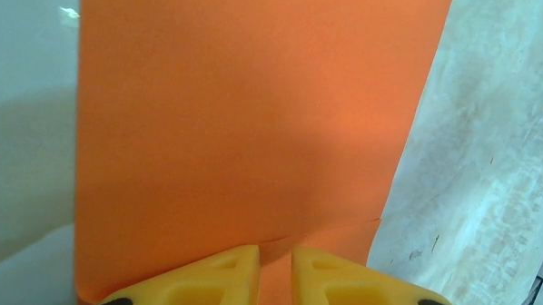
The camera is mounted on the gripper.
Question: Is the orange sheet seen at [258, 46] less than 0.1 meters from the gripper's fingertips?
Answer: Yes

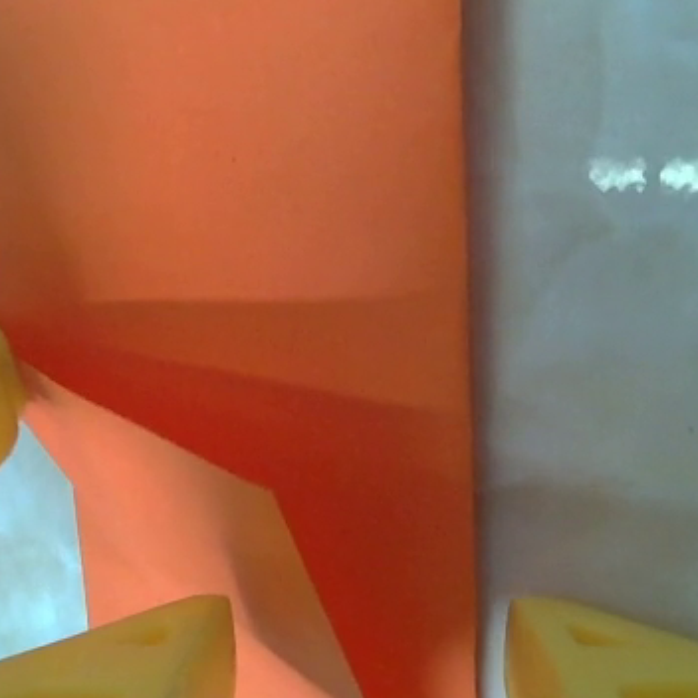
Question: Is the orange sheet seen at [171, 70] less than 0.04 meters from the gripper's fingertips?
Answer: No

